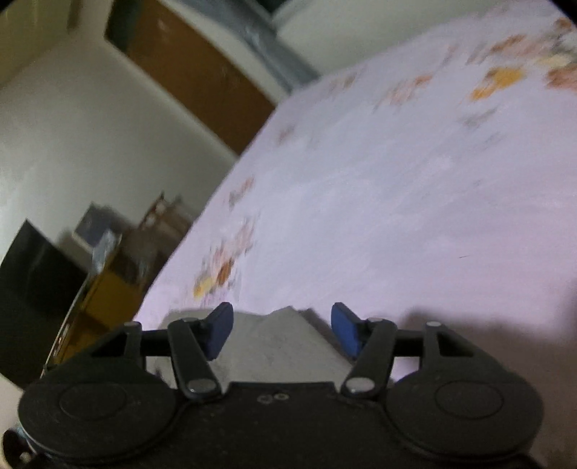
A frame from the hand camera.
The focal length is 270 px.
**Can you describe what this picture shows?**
A black gripper is in front of a crumpled grey cloth on a pale, flower-patterned sheet, with the room behind it appearing tilted.

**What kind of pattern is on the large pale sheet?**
It has a floral pattern with orange, yellow and pinkish flowers.

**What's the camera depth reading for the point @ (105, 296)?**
It's about 141.0 centimetres away.

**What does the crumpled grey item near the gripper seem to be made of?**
It seems to be made of soft fabric.

